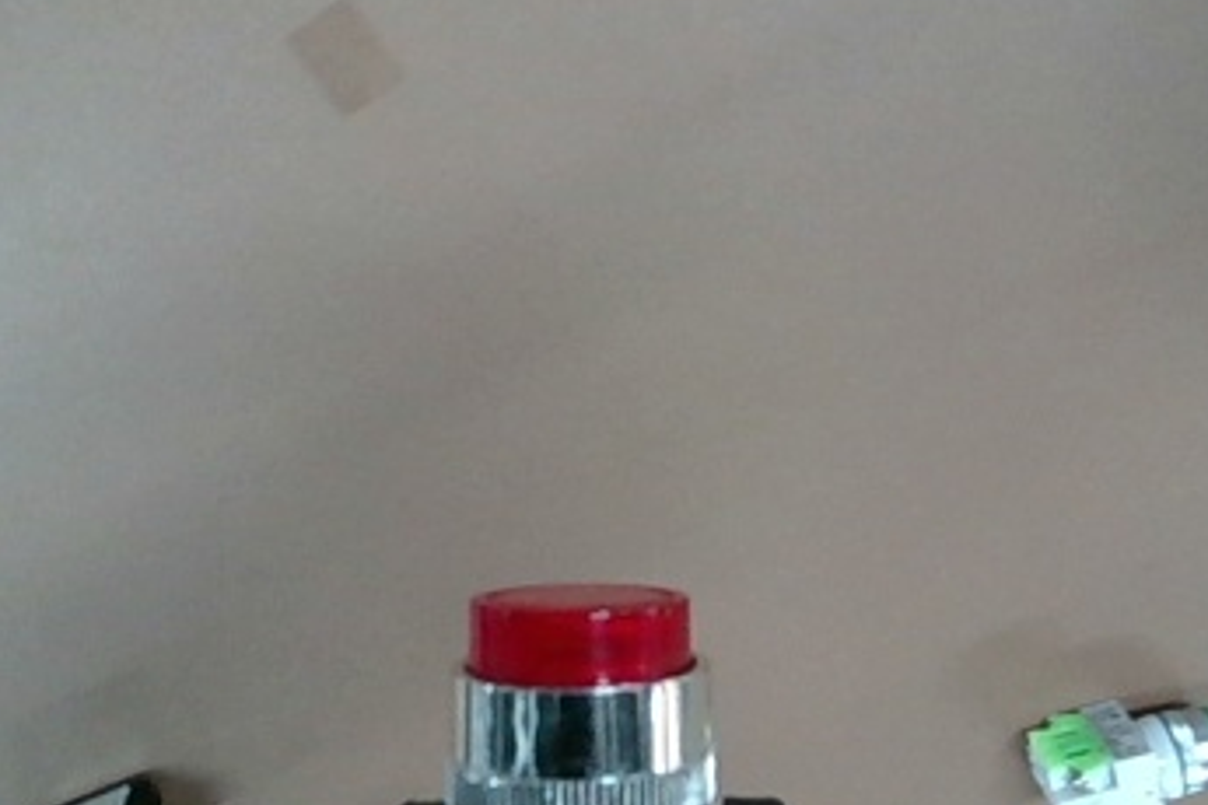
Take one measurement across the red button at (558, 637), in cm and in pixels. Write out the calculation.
Real span: about 2.3 cm
Opposite edges: (470, 637), (688, 637)
Apparent span = 688 - 470 = 218 px
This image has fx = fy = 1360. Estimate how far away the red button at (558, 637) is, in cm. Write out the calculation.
Distance = focal length * real span / apparent span = 1360 * 2.3 / 218 = 14.3 cm
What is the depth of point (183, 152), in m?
0.409
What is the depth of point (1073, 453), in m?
0.448
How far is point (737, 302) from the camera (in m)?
0.429
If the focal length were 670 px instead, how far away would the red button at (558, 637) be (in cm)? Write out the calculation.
Distance = focal length * real span / apparent span = 670 * 2.3 / 218 = 7.1 cm
